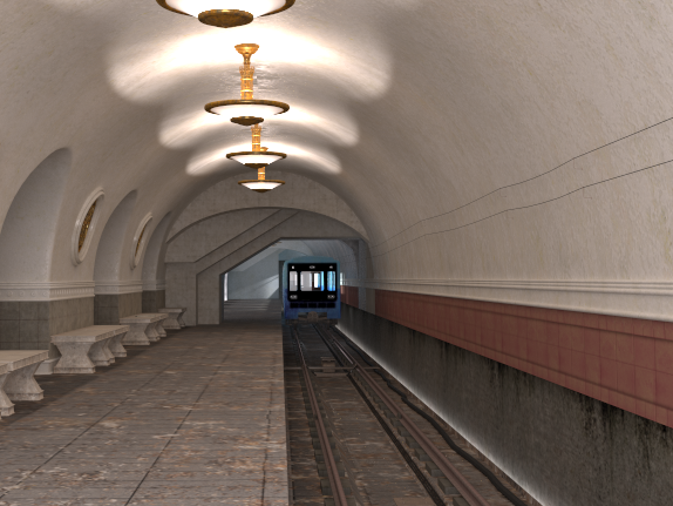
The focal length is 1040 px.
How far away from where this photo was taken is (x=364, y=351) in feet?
104

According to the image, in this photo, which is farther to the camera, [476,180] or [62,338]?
[62,338]

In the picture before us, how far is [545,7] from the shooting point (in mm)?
6970

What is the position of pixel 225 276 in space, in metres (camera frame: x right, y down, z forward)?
(-6.53, 1.37, 61.04)

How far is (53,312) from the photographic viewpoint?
46.1 ft

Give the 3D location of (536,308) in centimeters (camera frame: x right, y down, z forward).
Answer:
(194, 53, 1025)

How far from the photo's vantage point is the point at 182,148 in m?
18.6

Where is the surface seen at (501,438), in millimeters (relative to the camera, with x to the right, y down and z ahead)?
(1930, 2172, 12471)

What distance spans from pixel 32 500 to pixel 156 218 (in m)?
17.2

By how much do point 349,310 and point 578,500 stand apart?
97.1ft

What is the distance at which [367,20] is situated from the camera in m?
10.0

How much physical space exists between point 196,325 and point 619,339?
2101 cm

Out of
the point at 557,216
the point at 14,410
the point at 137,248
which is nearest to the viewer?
the point at 557,216

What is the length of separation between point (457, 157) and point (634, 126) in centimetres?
545

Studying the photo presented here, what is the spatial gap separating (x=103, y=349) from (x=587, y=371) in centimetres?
899

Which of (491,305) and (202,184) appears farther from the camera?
(202,184)

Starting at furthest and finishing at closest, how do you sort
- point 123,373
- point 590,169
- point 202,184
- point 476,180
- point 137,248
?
point 202,184, point 137,248, point 123,373, point 476,180, point 590,169

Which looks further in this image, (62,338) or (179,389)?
(62,338)

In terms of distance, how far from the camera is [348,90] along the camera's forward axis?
13715 millimetres

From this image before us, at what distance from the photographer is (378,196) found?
20.6 m

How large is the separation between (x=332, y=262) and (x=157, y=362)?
24484mm

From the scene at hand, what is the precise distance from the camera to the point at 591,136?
7628mm

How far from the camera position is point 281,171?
87.2ft
